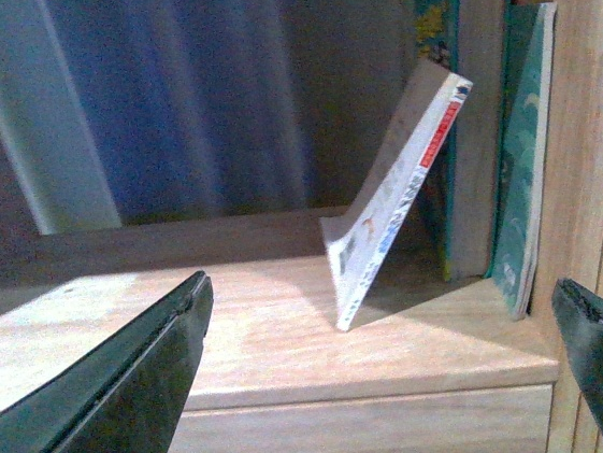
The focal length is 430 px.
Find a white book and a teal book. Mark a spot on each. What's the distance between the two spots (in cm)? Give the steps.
White book: pixel (359, 237), depth ≈ 36.9 cm
Teal book: pixel (531, 23), depth ≈ 26.1 cm
Difference in the image plane ≈ 17.3 cm
Depth difference = 36.9 - 26.1 = 10.8 cm
Distance = √(difference in the image plane² + depth difference²) = √(17.3² + 10.8²) = 20.4 cm
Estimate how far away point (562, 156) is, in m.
0.253
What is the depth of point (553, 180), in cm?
26.7
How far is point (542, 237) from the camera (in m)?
0.292
